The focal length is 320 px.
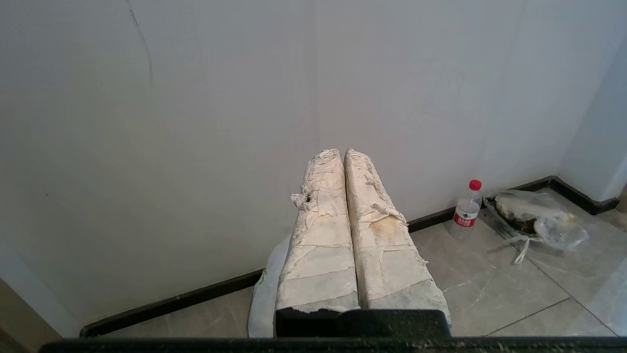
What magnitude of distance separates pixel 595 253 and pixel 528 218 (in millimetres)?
226

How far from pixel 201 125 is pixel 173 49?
0.486 ft

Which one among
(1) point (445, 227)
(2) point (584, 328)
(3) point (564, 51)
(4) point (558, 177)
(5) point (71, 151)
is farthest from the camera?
(4) point (558, 177)

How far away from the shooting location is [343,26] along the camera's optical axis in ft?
2.052

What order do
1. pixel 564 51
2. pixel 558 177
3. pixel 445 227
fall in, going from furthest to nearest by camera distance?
pixel 558 177 → pixel 445 227 → pixel 564 51

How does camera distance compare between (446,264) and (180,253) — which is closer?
(180,253)

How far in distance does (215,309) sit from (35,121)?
0.612 meters

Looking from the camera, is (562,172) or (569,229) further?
(562,172)

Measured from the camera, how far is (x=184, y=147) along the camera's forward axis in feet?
2.123

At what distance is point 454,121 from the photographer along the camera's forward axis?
0.873 meters

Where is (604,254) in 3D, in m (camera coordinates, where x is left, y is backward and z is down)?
(-0.885, -0.955, 0.228)

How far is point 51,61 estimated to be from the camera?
49.5 centimetres

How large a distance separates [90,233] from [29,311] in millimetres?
180

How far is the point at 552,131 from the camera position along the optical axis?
3.453 feet

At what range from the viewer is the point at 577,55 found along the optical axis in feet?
2.934

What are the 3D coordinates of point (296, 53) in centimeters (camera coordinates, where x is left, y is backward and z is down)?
(3.7, -62.2, -25.0)

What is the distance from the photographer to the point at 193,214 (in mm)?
746

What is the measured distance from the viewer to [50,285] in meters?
0.715

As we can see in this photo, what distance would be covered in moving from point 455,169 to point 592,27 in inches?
20.44

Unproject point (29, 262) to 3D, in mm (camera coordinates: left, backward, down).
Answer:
(608, -668, 176)

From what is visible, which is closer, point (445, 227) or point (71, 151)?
point (71, 151)

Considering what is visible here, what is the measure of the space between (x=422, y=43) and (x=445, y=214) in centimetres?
61.2

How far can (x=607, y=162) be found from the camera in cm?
103.9
